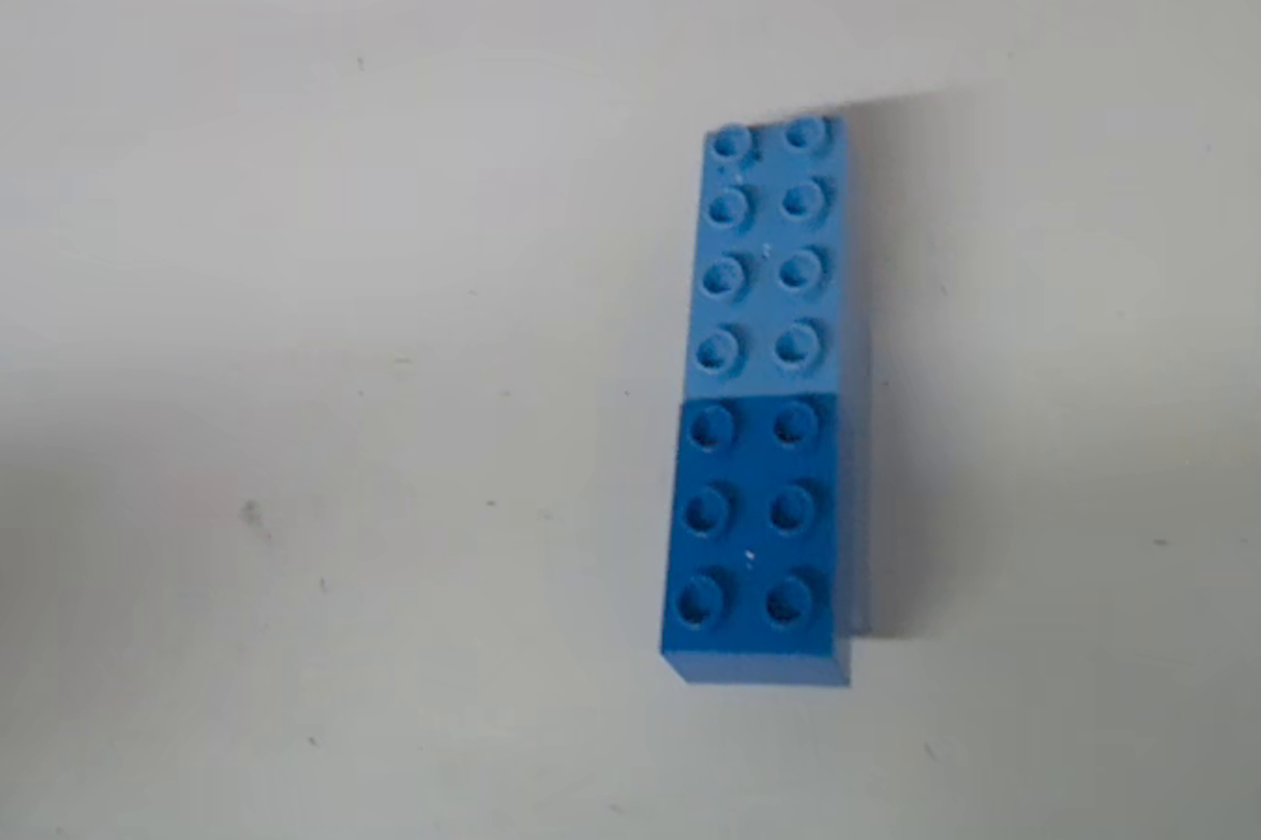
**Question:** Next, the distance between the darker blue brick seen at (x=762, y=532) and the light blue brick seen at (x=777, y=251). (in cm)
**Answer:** 5.0 cm.

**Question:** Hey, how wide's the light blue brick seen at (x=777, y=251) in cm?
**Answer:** 2.9 cm.

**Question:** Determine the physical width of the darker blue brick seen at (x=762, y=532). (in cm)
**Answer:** 3.1 cm.

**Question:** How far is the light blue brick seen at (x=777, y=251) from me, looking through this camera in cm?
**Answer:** 23.6 cm.

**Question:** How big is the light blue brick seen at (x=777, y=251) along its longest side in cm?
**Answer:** 5.2 cm.

